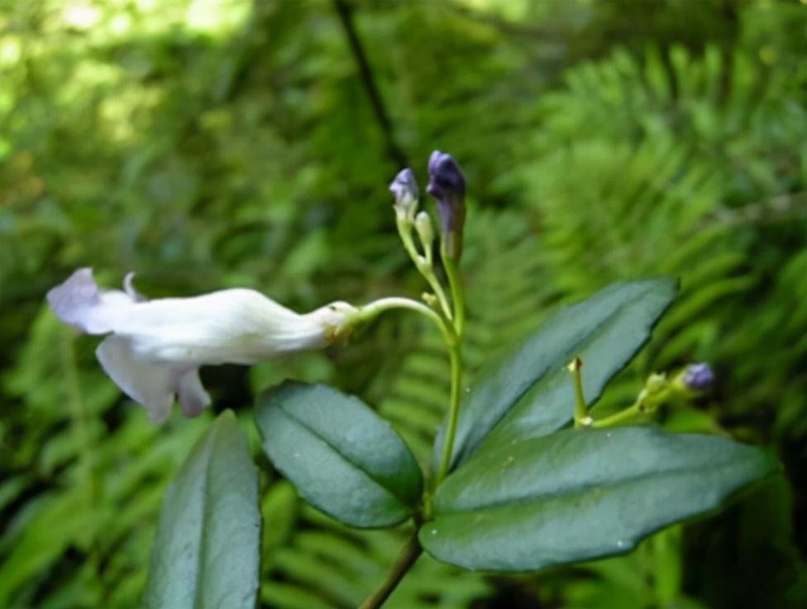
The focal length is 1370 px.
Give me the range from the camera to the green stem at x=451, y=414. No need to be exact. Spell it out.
One hundred eighty-three millimetres.
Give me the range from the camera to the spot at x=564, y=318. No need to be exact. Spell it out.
One hundred ninety millimetres.
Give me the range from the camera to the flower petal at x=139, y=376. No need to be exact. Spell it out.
One hundred ninety-seven millimetres.
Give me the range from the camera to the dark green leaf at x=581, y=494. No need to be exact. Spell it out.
One hundred fifty-seven millimetres.
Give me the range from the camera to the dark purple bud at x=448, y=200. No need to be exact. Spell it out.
One hundred eighty-five millimetres.
